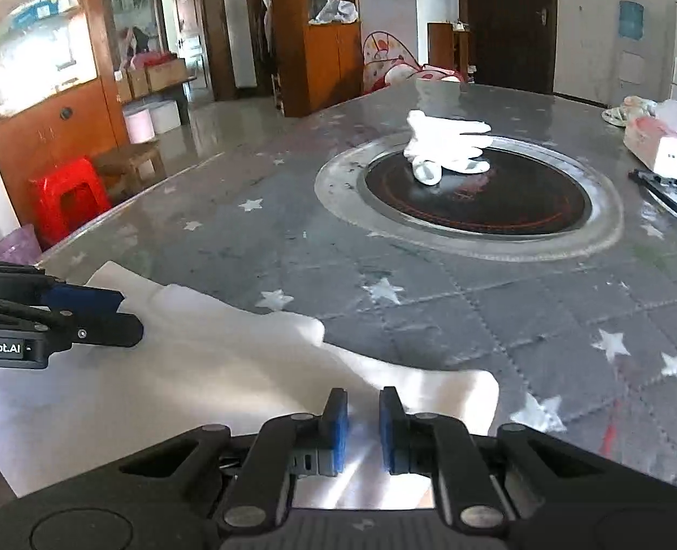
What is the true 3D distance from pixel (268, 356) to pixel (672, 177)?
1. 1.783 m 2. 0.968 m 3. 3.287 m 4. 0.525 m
4
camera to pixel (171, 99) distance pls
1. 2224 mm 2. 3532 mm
2
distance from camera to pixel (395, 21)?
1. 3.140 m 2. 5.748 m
1
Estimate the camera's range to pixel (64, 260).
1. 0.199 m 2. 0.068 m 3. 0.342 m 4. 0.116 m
3
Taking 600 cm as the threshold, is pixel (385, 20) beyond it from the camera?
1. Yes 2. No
2
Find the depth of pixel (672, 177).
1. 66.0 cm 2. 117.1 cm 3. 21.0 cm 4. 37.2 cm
4
